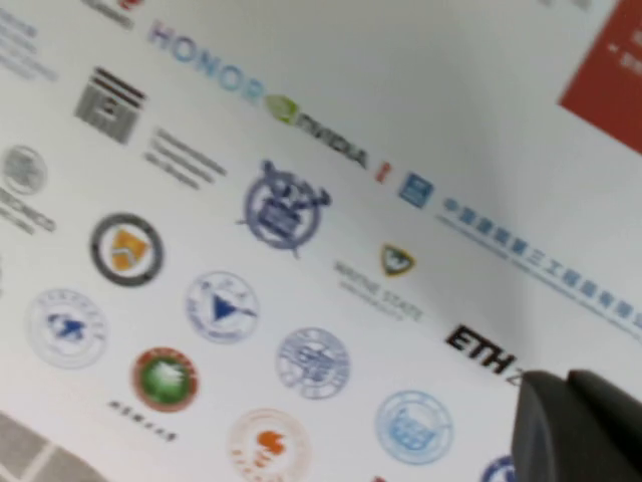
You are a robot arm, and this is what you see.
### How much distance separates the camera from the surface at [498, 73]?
13.8 centimeters.

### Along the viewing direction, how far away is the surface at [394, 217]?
14.5 centimeters.

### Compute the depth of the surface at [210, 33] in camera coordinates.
14.5 centimeters.

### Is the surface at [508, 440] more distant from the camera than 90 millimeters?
Yes.

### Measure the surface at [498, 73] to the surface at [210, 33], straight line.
6.7 centimeters.

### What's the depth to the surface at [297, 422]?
15.5 centimeters.

